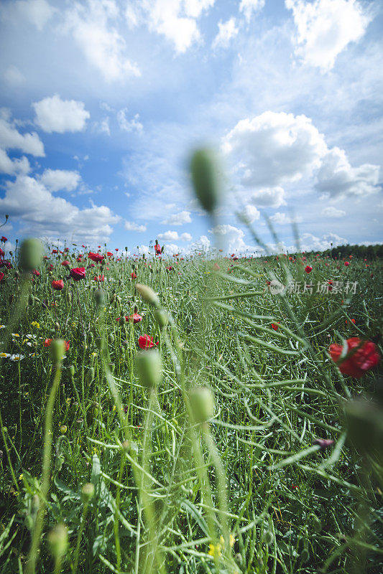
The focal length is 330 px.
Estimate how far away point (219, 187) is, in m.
0.386
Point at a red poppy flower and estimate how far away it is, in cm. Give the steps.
Position in the image: (357, 357)
Endpoints: (331, 357), (379, 356)
Apparent size = √((379 − 331)² + (357 − 356)²) = 48 px
Actual size ≈ 6.5 cm
Depth = focal length × actual size ÷ apparent size = 330 × 6.5 ÷ 48 = 44.7 cm
